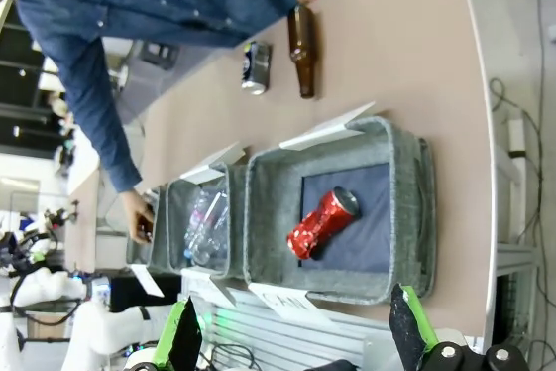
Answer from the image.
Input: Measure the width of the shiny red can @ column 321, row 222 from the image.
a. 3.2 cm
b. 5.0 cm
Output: b
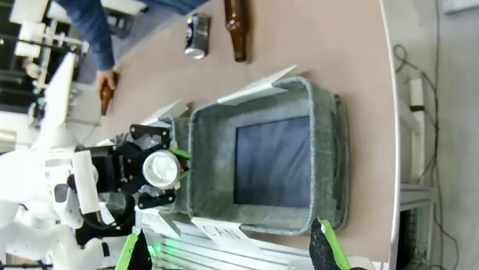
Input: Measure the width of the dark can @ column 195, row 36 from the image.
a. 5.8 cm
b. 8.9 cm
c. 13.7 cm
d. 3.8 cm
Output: a
